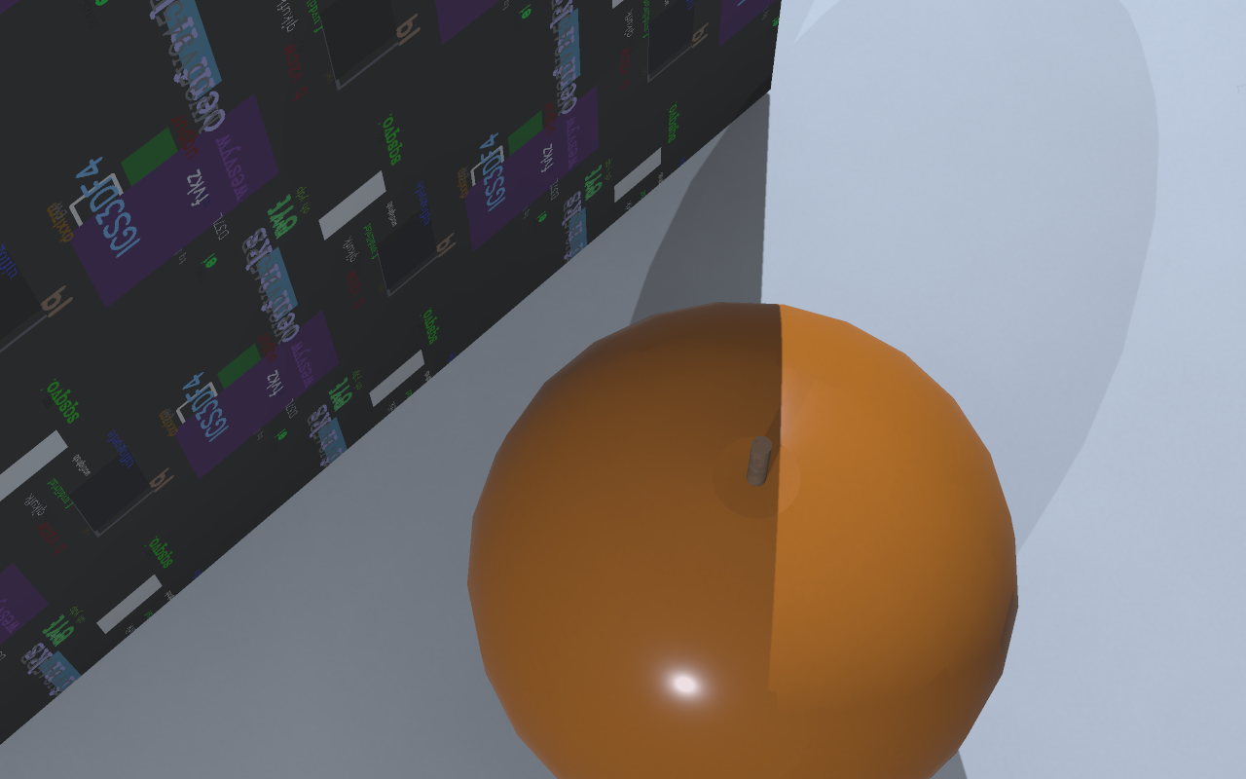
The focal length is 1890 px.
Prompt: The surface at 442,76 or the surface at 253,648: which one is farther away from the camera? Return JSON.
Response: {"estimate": "surface at 253,648"}

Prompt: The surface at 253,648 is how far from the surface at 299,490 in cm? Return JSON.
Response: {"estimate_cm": 2.8}

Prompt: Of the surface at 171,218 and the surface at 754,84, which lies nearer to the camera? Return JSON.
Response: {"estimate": "surface at 171,218"}

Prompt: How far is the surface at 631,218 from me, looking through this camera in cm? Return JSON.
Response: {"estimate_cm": 33.7}

